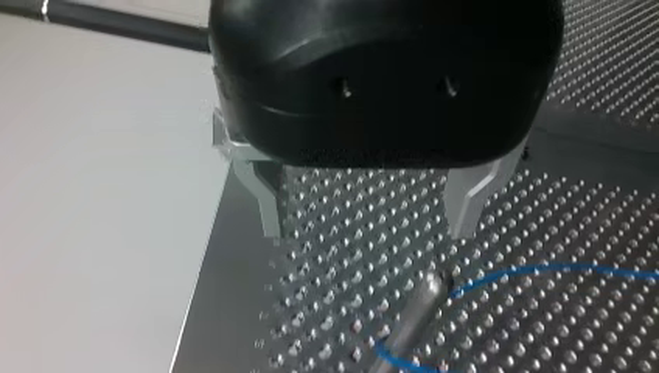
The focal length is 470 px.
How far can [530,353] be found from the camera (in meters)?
0.340

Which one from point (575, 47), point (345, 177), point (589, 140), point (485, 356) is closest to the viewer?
point (485, 356)

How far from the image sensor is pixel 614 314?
37.7 cm

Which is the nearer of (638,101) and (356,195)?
(356,195)

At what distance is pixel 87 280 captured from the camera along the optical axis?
1.033ft

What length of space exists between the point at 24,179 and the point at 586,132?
55.6 cm

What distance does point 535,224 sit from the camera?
0.428 m

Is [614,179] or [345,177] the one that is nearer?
[345,177]

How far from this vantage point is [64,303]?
302 millimetres

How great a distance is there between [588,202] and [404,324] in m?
0.346

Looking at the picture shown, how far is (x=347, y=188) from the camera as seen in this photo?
415 mm

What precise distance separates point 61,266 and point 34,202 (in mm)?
63

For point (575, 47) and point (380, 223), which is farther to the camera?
point (575, 47)

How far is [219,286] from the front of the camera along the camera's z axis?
0.328 meters

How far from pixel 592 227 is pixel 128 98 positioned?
0.447m

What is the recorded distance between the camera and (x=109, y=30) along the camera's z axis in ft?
1.842

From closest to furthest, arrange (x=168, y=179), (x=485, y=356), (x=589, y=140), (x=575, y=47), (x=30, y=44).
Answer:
(x=485, y=356)
(x=168, y=179)
(x=30, y=44)
(x=589, y=140)
(x=575, y=47)

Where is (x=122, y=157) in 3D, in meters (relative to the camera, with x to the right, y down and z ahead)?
(-0.177, -0.036, 0.394)

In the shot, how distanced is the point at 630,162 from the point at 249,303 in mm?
442

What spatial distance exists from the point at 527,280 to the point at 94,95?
1.356ft

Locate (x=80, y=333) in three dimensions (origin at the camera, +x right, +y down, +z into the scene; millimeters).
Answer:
(-157, 81, 292)

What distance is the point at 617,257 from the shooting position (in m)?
0.422

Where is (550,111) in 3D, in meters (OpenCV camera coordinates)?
(0.253, -0.106, 0.555)
